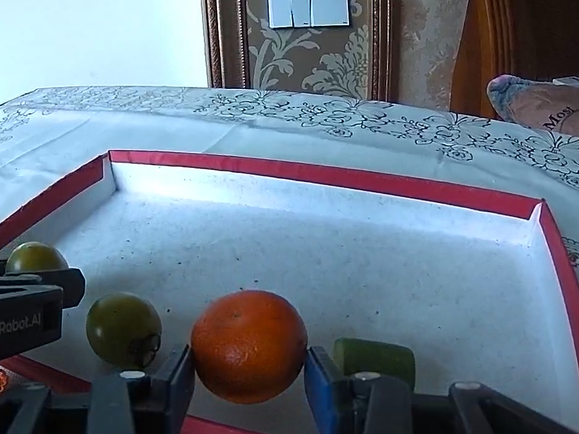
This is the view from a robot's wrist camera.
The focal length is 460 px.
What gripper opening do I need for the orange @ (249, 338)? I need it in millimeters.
36 millimeters

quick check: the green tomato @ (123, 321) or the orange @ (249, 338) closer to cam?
The orange

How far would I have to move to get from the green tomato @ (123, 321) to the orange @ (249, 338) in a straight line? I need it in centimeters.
8.0 centimeters

